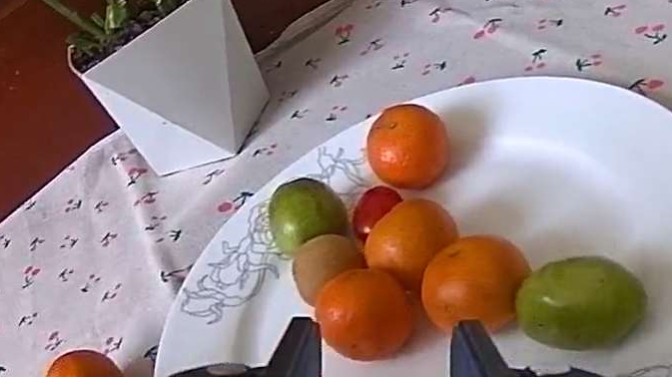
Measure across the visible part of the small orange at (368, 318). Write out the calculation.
Actual size ~ 3.0 cm
Edges: (330, 280), (399, 349)
Size in pixels = sqrt((399 - 330)**2 + (349 - 280)**2) = 98 px
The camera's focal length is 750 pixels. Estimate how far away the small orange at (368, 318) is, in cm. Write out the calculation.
Depth = focal length * actual size / size in pixels = 750 * 3.0 / 98 = 23.0 cm
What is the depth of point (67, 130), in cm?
44.5
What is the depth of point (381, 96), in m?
0.38
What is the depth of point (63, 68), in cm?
42.8
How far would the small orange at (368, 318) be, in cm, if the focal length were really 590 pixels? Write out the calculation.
Depth = focal length * actual size / size in pixels = 590 * 3.0 / 98 = 18.1 cm
